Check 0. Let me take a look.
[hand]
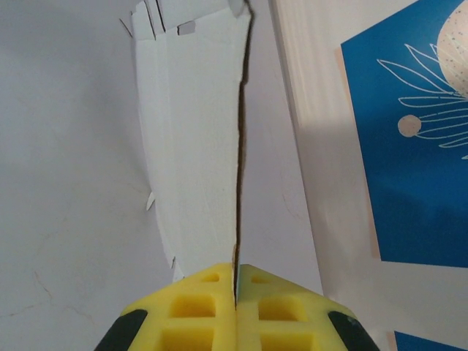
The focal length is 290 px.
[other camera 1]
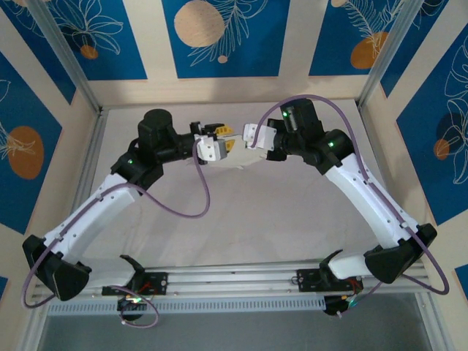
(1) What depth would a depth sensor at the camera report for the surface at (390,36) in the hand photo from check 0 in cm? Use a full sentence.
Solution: Along the camera's viewing axis, the surface at (390,36) in the hand photo from check 0 is 48.3 centimetres out.
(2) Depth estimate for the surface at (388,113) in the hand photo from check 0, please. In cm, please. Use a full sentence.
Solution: The surface at (388,113) in the hand photo from check 0 sits 49.4 centimetres from the camera.
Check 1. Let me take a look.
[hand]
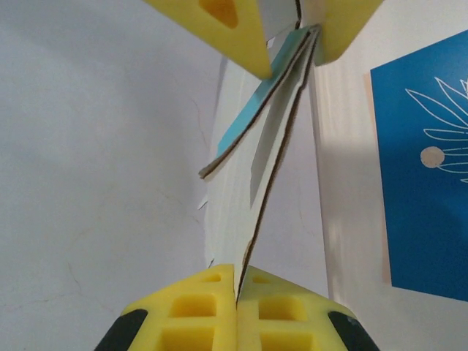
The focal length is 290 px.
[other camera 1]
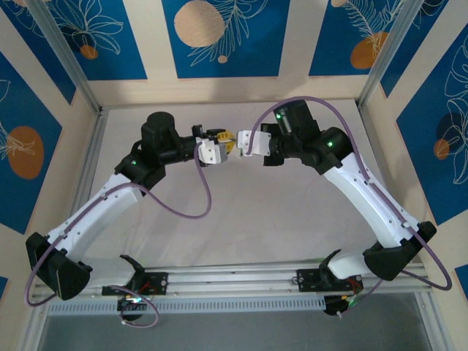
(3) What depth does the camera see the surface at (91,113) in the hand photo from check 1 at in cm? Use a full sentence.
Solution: From the lens, the surface at (91,113) in the hand photo from check 1 is about 37.5 centimetres away.
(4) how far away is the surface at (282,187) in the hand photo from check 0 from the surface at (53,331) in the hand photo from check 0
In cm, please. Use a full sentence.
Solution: The actual distance between the surface at (53,331) in the hand photo from check 0 and the surface at (282,187) in the hand photo from check 0 is close to 42.5 centimetres.
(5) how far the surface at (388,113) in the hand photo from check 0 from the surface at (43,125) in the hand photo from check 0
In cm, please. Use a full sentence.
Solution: The surface at (43,125) in the hand photo from check 0 lies at a distance from the surface at (388,113) in the hand photo from check 0 of about 52.2 centimetres.
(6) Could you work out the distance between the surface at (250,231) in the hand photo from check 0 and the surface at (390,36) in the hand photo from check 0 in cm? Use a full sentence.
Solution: In the real scene, the surface at (250,231) in the hand photo from check 0 and the surface at (390,36) in the hand photo from check 0 are separated by 41.1 centimetres, point to point.
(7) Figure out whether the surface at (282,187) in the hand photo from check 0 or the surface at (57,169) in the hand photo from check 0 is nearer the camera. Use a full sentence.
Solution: Comparing the surface at (57,169) in the hand photo from check 0 with the surface at (282,187) in the hand photo from check 0, the nearer to the camera is the surface at (57,169) in the hand photo from check 0.
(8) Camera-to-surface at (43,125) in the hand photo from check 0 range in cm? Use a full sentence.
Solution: From the lens, the surface at (43,125) in the hand photo from check 0 is about 34.0 centimetres away.
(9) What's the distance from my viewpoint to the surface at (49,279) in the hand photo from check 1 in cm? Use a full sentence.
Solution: The picture puts the surface at (49,279) in the hand photo from check 1 at a depth of 32.9 centimetres.
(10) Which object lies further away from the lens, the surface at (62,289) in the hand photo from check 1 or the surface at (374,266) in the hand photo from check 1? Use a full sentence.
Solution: For the surface at (62,289) in the hand photo from check 1 versus the surface at (374,266) in the hand photo from check 1, the deeper object is the surface at (374,266) in the hand photo from check 1.
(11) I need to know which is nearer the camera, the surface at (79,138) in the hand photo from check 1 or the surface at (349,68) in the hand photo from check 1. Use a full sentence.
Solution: Of the two, the surface at (79,138) in the hand photo from check 1 and the surface at (349,68) in the hand photo from check 1, the one nearest the camera is the surface at (79,138) in the hand photo from check 1.
